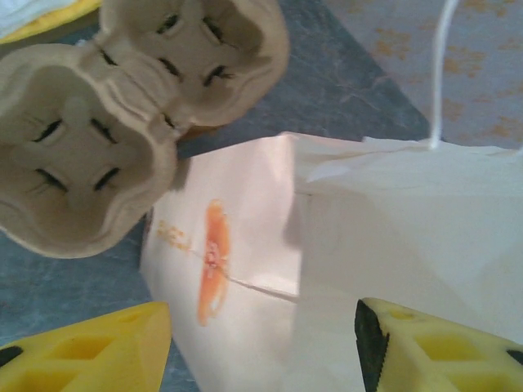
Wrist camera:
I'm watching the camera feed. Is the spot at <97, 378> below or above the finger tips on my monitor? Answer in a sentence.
The spot at <97, 378> appears below the finger tips in the image.

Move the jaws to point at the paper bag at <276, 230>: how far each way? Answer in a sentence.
Shift 0.5 cm to the right and 1.3 cm up.

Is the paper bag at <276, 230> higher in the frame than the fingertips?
Yes.

